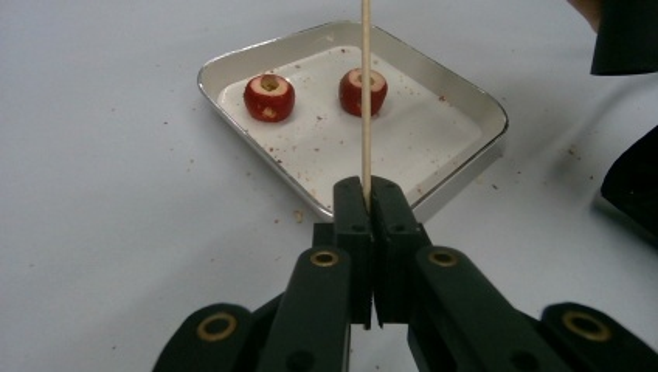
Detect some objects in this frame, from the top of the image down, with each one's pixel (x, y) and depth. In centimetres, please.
- red apple: [349, 95], 20.2 cm
- red apple: [269, 98], 18.6 cm
- silver metal tray: [435, 130], 21.4 cm

